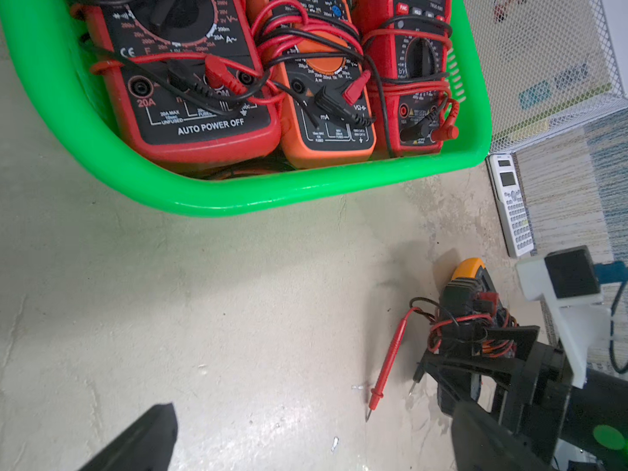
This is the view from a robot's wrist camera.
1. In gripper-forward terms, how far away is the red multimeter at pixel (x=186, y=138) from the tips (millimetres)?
100mm along the approach axis.
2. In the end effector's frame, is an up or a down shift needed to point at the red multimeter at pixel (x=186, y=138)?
Shift up.
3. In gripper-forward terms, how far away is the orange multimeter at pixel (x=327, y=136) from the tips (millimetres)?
148mm along the approach axis.
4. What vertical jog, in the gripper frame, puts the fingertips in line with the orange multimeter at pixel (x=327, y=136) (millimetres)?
The gripper should go 65mm up.
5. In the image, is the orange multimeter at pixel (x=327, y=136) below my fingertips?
No.
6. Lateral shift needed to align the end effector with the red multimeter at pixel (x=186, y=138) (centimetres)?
Close to 6.8cm left.
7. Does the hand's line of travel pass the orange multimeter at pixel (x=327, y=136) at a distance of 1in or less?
no
